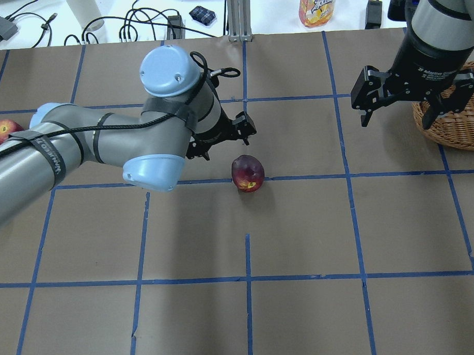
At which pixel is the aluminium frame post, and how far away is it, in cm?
(239, 28), 102.5 cm
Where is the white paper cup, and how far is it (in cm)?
(85, 11), 116.9 cm
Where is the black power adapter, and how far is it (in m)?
(373, 19), 1.137 m
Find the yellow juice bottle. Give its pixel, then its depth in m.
(312, 13), 1.139 m
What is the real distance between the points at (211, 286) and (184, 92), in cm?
44.8
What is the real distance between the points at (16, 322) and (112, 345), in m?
0.222
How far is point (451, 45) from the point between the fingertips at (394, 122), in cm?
18.3
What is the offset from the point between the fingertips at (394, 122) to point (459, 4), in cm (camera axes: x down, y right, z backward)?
-7.3, -3.2, 21.5
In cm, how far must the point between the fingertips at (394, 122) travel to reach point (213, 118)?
28.5
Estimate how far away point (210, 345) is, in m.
0.737
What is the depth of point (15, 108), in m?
1.014
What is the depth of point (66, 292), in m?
0.796
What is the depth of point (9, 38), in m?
1.234
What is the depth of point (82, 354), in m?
0.741
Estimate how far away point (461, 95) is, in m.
0.473
